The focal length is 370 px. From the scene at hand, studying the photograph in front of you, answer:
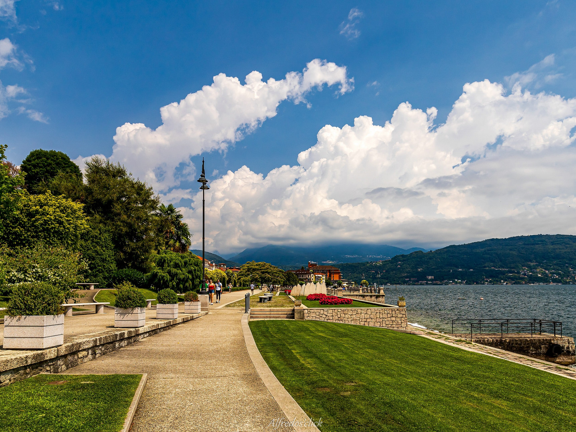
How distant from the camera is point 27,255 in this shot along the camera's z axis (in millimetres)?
26918

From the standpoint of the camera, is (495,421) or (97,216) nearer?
(495,421)

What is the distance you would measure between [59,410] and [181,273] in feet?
135

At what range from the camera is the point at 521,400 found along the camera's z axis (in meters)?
8.17

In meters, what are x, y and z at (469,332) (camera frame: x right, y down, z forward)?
(19.14, 12.24, 38.63)

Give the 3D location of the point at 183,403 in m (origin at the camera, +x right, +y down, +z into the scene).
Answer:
(-1.98, 3.57, 7.06)

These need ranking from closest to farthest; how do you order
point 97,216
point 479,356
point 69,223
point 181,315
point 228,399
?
point 228,399, point 479,356, point 181,315, point 69,223, point 97,216

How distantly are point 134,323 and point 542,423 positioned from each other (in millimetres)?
12916

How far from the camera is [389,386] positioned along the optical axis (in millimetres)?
8680

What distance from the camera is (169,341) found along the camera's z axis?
46.2 feet

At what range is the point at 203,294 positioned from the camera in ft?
97.0

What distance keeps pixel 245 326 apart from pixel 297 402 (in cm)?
1230

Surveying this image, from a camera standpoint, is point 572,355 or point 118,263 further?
point 118,263

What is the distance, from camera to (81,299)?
3299 cm

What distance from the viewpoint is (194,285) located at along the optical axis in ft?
157

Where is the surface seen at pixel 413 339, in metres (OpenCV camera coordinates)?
(6.26, 6.15, 18.37)

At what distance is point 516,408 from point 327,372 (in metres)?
4.37

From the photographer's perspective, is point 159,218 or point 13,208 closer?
point 13,208

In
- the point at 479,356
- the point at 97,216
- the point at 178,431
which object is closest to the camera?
the point at 178,431

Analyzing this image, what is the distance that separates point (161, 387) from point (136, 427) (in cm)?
233

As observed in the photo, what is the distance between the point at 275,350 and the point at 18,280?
20385 mm

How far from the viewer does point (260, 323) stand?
830 inches

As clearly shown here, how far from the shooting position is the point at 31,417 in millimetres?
5404
